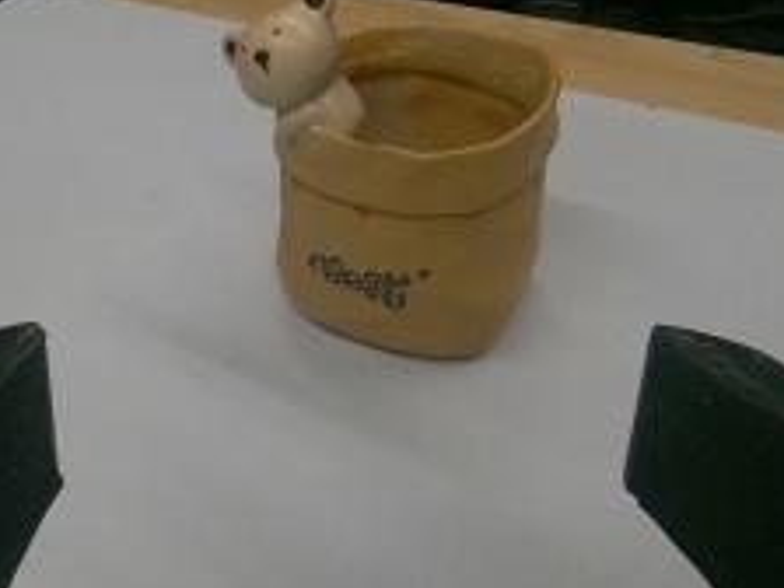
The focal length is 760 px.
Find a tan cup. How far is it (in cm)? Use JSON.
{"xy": [411, 222], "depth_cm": 19.8}
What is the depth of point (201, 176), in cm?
32.7
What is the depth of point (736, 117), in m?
0.332
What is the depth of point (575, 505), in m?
0.199
